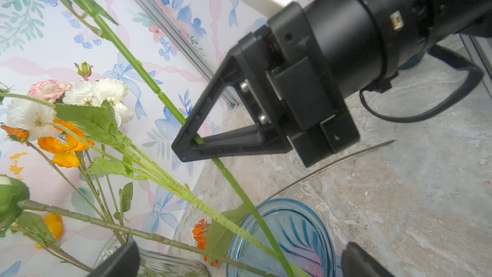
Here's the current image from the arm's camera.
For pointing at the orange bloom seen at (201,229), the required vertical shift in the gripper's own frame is down.
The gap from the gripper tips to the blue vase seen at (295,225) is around 4.8 in.
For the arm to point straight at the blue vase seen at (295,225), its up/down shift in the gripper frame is 3.0 in down.
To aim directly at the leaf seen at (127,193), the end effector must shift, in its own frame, down.
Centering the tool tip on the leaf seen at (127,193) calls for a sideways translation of 8.4 in left.
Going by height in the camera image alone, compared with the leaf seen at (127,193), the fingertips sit lower.
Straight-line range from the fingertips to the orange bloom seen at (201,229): 17.0 in.
